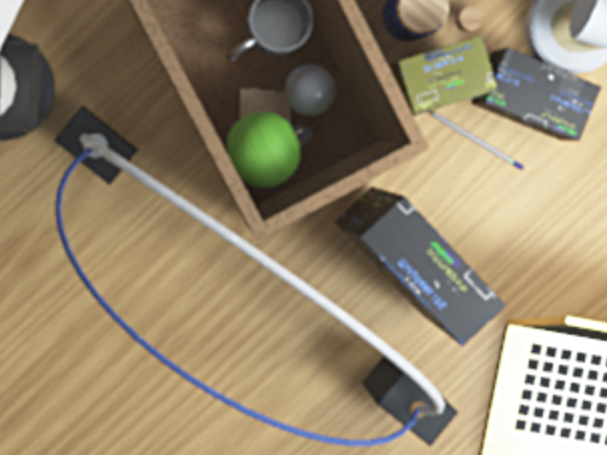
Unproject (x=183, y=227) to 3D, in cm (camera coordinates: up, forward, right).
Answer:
(0.0, 142.9, -14.4)

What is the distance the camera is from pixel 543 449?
1484 millimetres

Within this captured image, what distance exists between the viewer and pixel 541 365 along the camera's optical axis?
4.838 ft

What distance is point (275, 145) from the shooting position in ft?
4.17

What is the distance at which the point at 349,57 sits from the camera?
4.339 ft

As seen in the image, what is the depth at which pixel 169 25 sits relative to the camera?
4.611 ft

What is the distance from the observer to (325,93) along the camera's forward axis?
4.343ft

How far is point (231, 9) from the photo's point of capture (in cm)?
141.1

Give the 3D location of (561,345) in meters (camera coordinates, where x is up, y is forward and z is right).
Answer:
(-0.144, 1.476, 0.315)

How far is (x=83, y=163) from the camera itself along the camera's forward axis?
137.6 cm

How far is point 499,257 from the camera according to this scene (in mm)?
1471
